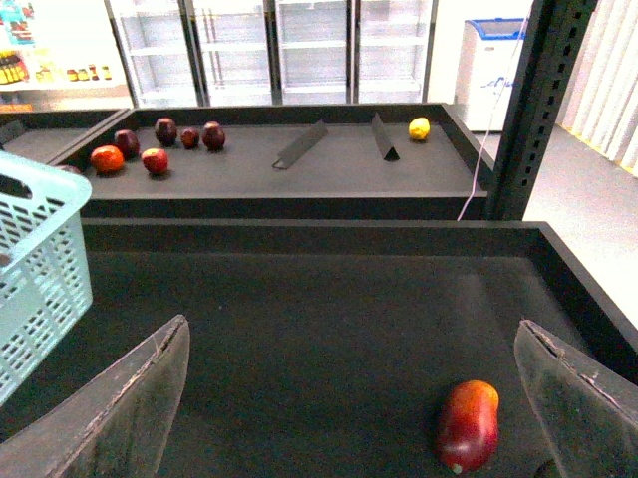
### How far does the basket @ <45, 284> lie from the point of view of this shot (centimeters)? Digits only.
45.9

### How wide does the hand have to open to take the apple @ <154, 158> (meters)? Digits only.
0.069

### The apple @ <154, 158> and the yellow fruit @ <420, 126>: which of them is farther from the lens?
yellow fruit

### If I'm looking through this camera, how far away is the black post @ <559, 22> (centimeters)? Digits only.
60.1

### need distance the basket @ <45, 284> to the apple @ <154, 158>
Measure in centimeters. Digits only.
74.3

